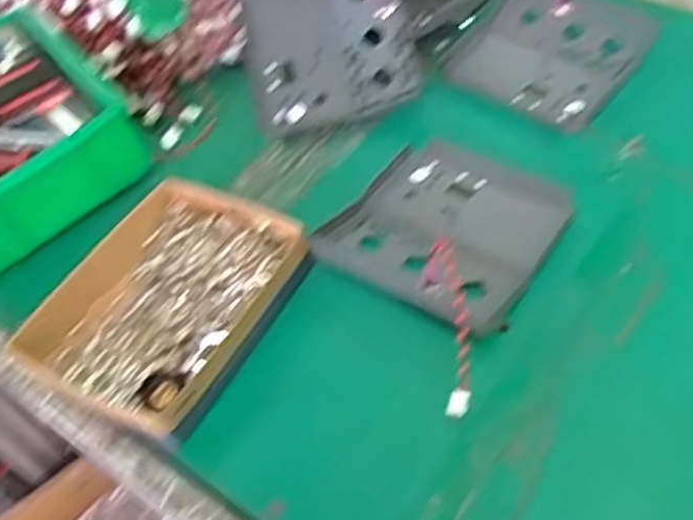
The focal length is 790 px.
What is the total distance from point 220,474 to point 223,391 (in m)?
0.058

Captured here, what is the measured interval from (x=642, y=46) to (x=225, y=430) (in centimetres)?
48.5

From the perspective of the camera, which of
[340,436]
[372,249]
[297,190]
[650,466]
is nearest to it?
[650,466]

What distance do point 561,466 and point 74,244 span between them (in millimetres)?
439

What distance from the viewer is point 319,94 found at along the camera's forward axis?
725 millimetres

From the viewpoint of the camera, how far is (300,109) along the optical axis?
0.724 metres

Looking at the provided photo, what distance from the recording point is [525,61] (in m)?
0.721

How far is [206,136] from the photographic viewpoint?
0.731 m

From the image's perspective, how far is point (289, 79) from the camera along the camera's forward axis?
2.400 feet

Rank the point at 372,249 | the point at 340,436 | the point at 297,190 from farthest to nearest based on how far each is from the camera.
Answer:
the point at 297,190
the point at 372,249
the point at 340,436

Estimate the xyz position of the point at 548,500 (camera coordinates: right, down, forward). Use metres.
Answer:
(0.122, 0.144, 0.478)

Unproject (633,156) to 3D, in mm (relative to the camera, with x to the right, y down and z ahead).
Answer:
(238, -86, 628)

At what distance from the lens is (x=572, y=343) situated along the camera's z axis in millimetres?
539

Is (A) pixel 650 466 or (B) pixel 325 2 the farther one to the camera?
(B) pixel 325 2

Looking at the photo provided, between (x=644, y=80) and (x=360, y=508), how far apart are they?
17.00 inches

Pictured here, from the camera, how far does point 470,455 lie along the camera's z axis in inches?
20.08

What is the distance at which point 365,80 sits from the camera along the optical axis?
723 mm

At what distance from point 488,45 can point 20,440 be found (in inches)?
24.00

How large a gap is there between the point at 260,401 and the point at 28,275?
24.5 centimetres

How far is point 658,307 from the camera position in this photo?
54.6cm

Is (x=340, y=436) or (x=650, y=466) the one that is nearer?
(x=650, y=466)

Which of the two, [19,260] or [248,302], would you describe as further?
[19,260]

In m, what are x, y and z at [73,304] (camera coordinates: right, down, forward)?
(-0.192, 0.030, 0.607)
